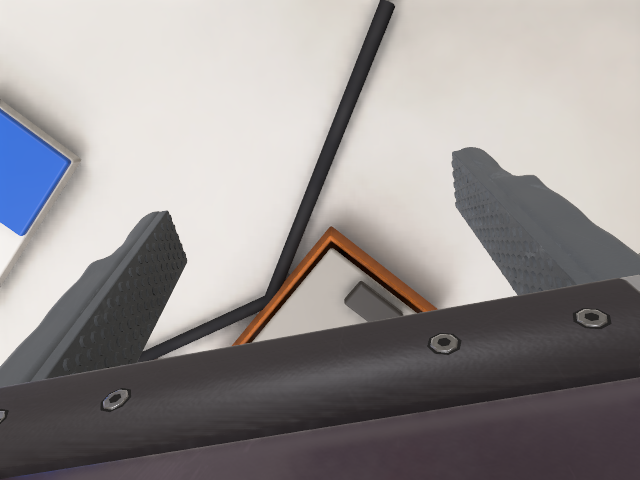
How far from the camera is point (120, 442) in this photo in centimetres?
6.4

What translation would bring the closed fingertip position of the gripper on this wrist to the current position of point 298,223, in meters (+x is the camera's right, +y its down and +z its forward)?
(-0.012, 0.001, 0.132)

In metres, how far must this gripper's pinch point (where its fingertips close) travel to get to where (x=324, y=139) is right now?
0.137

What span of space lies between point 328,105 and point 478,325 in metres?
0.256

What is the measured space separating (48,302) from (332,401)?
1.153 ft

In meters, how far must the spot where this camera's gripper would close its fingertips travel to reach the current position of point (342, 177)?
0.136

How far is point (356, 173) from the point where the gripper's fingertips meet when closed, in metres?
0.137

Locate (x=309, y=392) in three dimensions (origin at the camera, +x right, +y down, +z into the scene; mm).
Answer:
(-1, 21, 65)

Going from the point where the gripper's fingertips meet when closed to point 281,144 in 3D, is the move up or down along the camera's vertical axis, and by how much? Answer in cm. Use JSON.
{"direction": "up", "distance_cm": 5.1}

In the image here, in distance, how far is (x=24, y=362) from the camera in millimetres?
106

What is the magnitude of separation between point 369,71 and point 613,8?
0.495 feet

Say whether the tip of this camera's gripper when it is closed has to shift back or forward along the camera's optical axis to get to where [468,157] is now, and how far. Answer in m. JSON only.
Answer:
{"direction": "back", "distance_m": 0.020}

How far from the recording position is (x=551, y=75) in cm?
29.6

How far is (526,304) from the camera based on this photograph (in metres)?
0.072

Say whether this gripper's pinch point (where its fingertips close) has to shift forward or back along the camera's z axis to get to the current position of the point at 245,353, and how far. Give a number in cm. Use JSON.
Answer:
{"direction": "back", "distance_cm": 11.0}

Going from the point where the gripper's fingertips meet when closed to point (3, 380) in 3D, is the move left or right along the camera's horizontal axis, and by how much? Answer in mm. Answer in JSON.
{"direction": "left", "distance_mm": 66}

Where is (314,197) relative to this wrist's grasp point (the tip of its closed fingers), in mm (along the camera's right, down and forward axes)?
(-1, -16, 128)

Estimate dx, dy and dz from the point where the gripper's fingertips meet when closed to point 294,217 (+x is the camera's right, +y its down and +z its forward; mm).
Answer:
(-15, -3, 140)

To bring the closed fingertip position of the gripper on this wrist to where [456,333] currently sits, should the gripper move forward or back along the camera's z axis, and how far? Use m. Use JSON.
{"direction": "back", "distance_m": 0.116}

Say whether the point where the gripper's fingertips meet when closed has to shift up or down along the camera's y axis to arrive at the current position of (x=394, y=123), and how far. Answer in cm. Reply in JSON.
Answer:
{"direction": "up", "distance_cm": 6.4}
